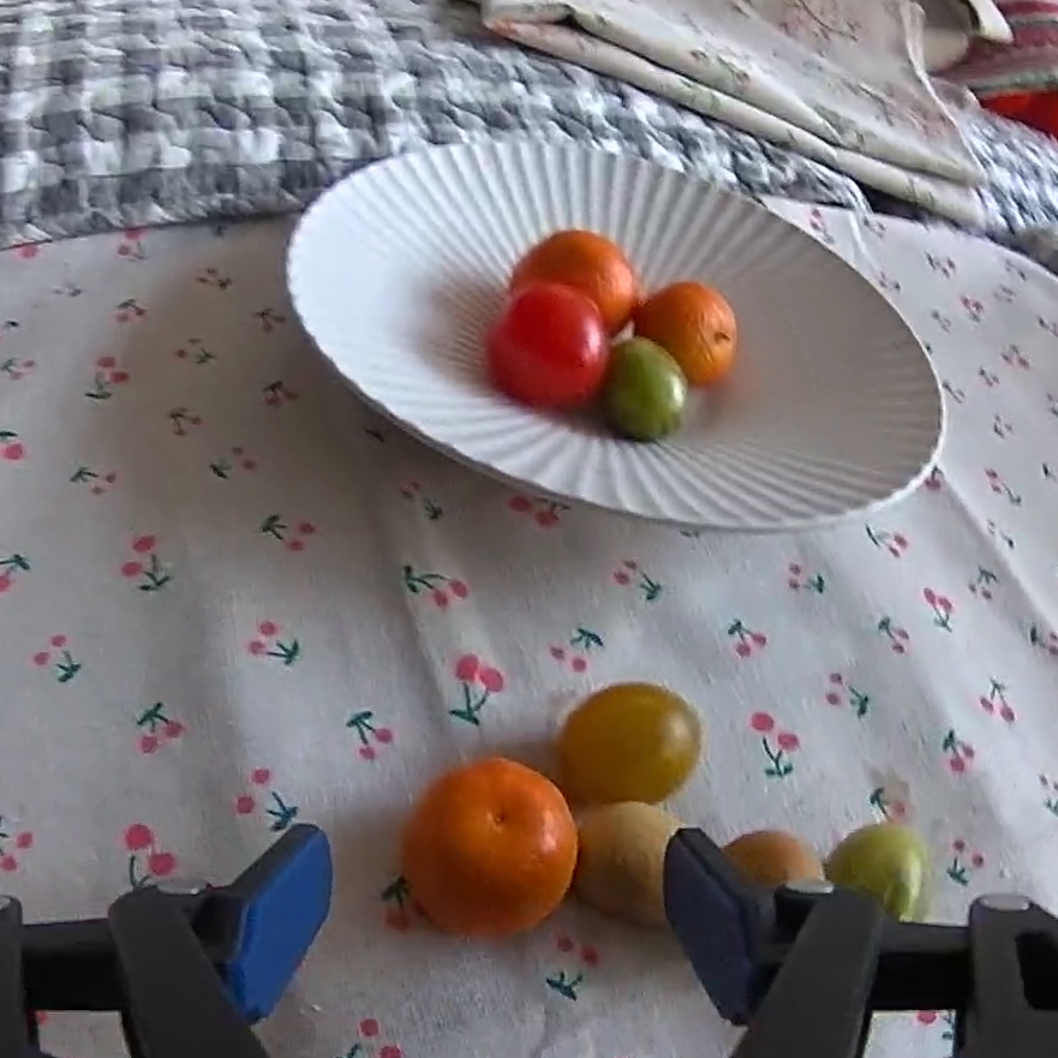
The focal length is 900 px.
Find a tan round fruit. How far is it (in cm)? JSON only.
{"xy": [622, 837], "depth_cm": 18.2}
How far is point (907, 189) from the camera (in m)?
0.412
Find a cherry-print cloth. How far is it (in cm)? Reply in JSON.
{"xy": [29, 572], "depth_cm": 21.1}
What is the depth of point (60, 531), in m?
0.220
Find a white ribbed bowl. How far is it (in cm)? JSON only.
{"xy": [823, 425], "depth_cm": 27.0}
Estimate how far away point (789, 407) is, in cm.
28.3
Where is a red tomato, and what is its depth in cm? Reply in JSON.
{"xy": [549, 334], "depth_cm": 25.2}
